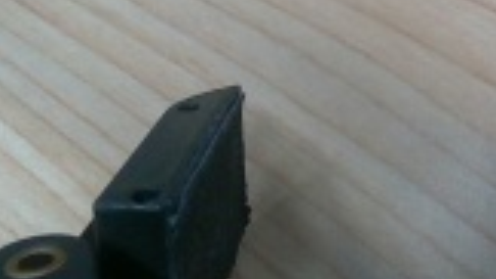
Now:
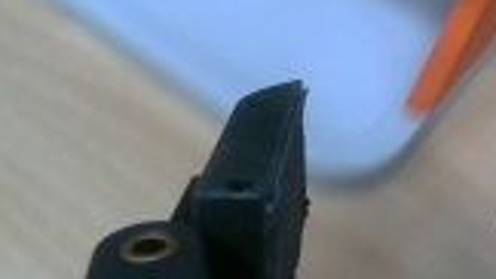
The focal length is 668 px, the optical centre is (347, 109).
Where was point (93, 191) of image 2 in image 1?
out of view
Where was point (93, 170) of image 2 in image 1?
out of view
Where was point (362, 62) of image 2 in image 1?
out of view
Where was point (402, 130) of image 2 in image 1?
out of view
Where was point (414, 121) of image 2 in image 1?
out of view
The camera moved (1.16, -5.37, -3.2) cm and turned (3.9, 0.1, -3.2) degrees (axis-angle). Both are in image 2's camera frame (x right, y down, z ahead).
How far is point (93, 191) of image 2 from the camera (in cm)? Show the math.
Match in image 1: out of view, so can't triangulate
Depth ≈ 17.7 cm
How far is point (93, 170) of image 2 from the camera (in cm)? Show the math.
Match in image 1: out of view, so can't triangulate
Depth ≈ 18.0 cm
